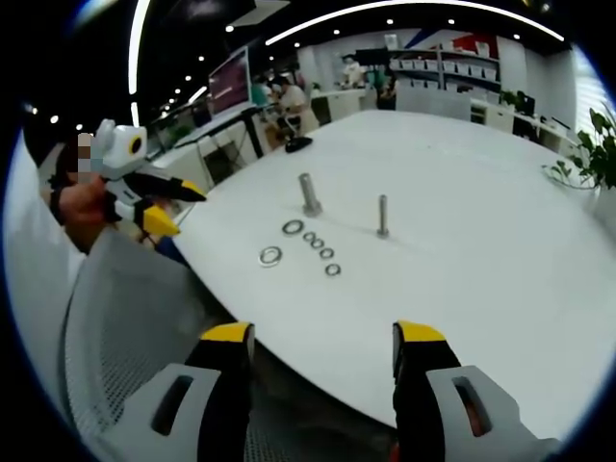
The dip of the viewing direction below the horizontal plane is 39 deg.
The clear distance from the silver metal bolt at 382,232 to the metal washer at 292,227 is 5 inches.
